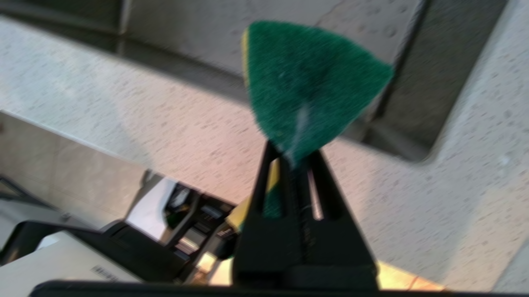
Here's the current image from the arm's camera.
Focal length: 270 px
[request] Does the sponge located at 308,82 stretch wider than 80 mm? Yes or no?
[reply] No.
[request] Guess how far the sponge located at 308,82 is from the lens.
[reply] 100 mm.
